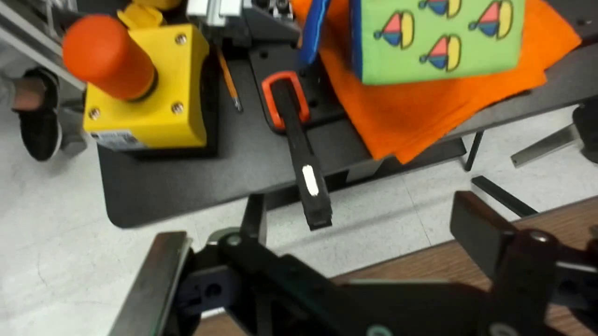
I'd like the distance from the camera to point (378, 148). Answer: about 0.253 m
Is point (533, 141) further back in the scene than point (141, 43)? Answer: yes
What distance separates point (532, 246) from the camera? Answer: about 0.111 m
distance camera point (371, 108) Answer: about 0.255 m
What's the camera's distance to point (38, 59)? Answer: about 0.285 m
